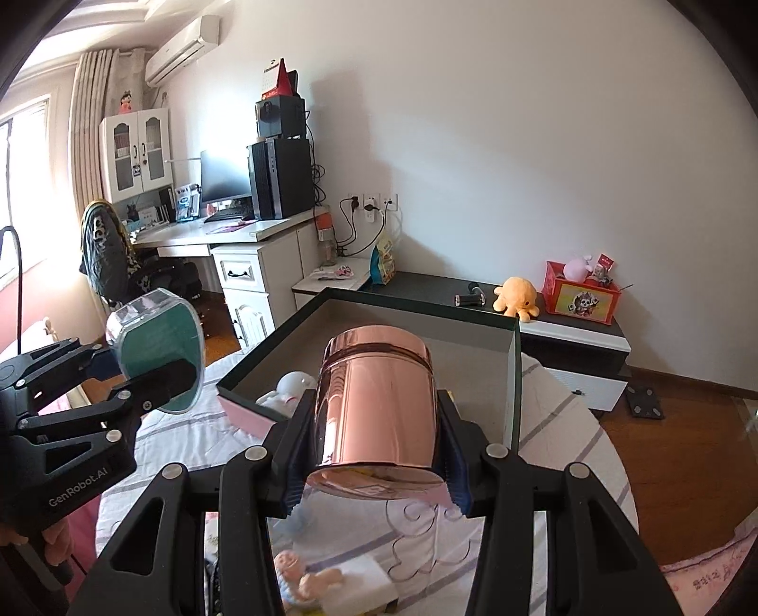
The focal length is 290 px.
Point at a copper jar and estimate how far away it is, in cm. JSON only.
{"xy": [374, 396], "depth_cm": 8.9}
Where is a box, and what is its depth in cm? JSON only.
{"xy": [585, 300], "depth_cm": 97.6}
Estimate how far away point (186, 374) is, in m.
0.131
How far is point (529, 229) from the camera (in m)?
1.130
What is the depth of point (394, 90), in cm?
102.2
